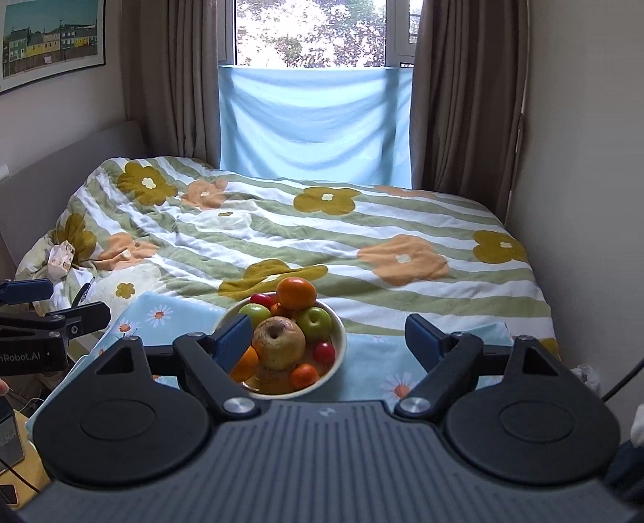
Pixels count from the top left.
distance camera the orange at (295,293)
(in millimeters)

427

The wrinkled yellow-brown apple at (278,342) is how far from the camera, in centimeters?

36.1

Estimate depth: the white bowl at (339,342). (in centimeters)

40.1

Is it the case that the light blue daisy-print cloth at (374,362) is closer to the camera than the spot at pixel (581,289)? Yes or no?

Yes.

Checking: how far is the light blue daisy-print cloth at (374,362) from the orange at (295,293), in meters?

0.153

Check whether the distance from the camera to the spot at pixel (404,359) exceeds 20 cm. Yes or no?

Yes.

